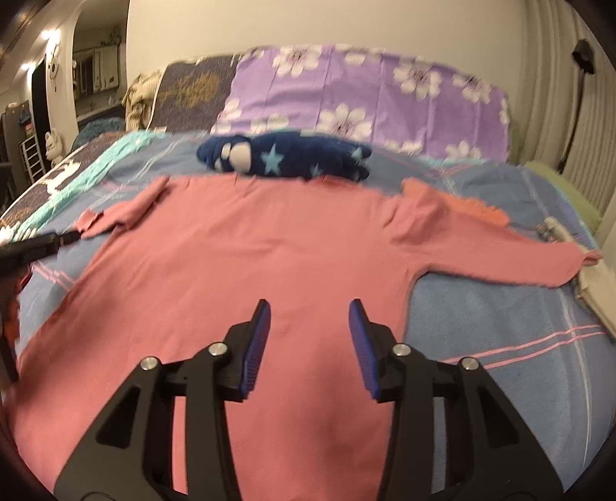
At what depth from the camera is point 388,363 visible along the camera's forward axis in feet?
0.24

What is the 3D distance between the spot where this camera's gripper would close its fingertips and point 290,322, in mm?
72

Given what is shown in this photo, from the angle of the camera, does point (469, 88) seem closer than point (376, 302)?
No

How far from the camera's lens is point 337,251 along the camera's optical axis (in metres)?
0.26

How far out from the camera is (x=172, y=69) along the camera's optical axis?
3.079 ft

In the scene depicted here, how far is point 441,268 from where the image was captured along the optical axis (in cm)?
23.4

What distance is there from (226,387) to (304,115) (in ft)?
3.51

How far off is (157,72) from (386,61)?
1370mm

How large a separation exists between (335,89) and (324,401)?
1.11 m

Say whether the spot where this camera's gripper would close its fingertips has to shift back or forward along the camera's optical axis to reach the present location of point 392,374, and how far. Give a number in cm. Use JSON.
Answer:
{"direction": "back", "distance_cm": 6.1}

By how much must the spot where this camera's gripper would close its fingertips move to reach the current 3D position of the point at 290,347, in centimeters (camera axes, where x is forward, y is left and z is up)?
(4.6, 1.5, -4.5)

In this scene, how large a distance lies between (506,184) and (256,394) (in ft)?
2.68

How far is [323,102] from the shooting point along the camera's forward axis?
921mm

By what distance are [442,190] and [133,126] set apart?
153.3 cm

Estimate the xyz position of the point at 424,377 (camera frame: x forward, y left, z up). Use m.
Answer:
(0.061, -0.037, -0.043)

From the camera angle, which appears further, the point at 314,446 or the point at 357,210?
the point at 357,210

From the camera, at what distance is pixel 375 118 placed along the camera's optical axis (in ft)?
2.97

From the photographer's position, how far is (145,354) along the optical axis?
14.8 centimetres

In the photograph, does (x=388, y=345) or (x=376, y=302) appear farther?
(x=376, y=302)

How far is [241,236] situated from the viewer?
280 millimetres

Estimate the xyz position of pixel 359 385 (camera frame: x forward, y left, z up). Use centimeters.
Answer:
(15.0, -3.8, -10.5)

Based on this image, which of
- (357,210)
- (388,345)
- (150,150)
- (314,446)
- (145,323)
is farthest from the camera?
(150,150)

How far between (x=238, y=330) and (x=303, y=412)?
94mm

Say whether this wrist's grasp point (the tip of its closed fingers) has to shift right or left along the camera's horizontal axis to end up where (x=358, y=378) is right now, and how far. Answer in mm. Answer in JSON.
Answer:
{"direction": "right", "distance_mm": 37}

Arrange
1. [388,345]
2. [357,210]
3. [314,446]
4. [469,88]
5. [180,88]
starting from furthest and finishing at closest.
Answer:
1. [180,88]
2. [469,88]
3. [357,210]
4. [314,446]
5. [388,345]

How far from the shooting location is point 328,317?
0.20m

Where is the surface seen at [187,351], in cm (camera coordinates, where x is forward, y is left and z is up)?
(15.9, 9.7, -8.6)
